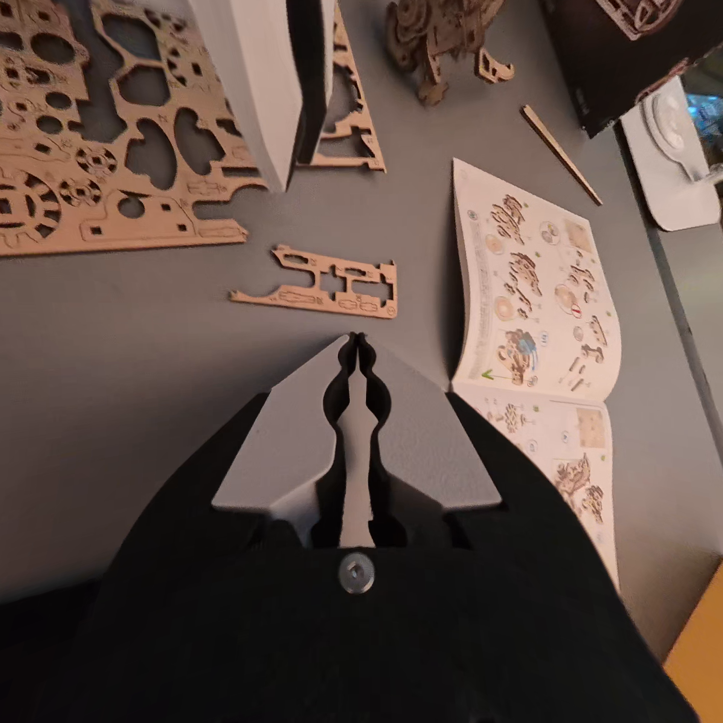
- the part-built wooden model seen at (438,43) distance from the dark box seen at (626,47): 17.6 centimetres
- the part-built wooden model seen at (438,43) range from camera: 17.3 centimetres
- distant one of the sheet seen at (117,137), the thin wooden stick seen at (559,152): The thin wooden stick
- pixel (26,413) depth value: 10.4 centimetres
- camera depth of the dark box seen at (626,47): 23.0 centimetres
- range to the strip seen at (324,287): 15.4 centimetres
